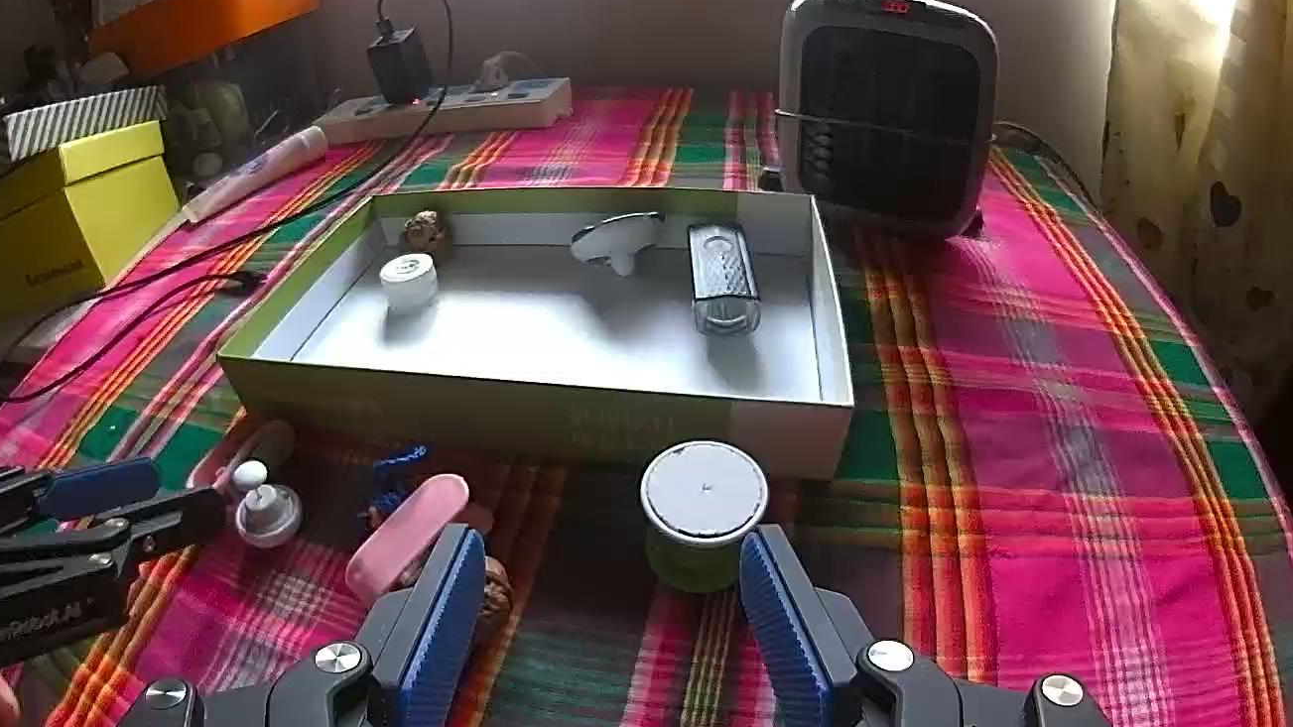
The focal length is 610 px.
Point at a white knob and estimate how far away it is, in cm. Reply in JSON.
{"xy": [615, 241], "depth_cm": 27.3}
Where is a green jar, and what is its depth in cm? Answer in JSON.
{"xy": [700, 514], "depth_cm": 15.4}
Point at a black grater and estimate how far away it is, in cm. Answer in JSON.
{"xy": [719, 276], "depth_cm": 24.5}
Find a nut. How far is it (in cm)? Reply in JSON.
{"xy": [423, 228], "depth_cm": 29.7}
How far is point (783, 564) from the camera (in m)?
0.101
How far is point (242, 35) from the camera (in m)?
0.456
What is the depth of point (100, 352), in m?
0.298
